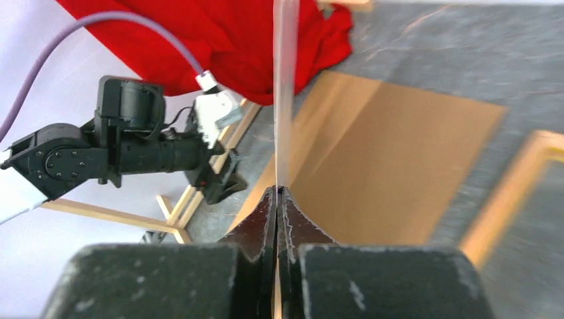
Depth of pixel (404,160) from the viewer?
38.9 cm
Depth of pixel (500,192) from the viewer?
29.3 cm
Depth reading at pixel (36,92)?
50.8 cm
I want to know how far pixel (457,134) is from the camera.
35.8 cm
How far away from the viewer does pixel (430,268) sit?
3.2 cm
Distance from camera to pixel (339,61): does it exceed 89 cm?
nope
